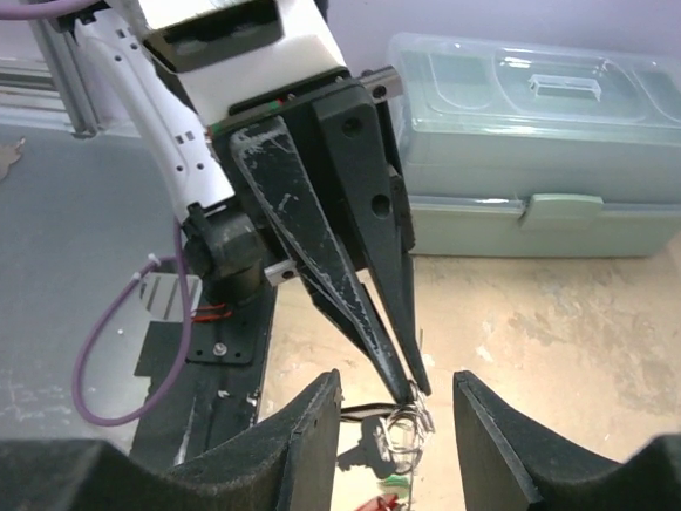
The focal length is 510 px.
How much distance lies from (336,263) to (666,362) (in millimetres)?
573

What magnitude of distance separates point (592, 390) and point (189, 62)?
0.559 m

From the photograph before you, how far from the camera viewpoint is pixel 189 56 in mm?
174

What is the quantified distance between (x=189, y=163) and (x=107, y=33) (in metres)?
0.127

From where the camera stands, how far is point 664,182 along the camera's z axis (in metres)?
0.567

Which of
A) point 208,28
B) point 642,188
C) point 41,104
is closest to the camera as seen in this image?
point 208,28

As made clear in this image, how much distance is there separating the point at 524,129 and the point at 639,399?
1.117 ft

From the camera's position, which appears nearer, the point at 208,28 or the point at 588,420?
the point at 208,28

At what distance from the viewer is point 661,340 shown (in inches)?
23.72

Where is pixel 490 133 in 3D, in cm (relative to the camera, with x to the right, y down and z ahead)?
(15.6, -12.7, 51.6)

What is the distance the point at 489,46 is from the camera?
609 millimetres

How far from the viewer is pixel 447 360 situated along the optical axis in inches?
22.78

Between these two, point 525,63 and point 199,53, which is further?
point 525,63

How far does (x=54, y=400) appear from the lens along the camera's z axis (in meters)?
0.530

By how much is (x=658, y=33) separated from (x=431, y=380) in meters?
0.543

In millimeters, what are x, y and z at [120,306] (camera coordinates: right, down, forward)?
(-243, 58, 600)

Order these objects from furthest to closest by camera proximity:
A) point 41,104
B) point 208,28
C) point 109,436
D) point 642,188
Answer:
point 41,104
point 642,188
point 109,436
point 208,28

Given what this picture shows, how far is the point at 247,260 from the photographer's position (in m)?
0.518

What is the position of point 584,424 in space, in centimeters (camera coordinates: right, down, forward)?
(27.1, 18.9, 53.2)

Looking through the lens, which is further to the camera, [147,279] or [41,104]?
[41,104]

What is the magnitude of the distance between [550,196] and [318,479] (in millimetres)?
530

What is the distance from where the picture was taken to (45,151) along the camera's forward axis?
0.750 meters

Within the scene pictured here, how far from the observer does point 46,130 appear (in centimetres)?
77.8
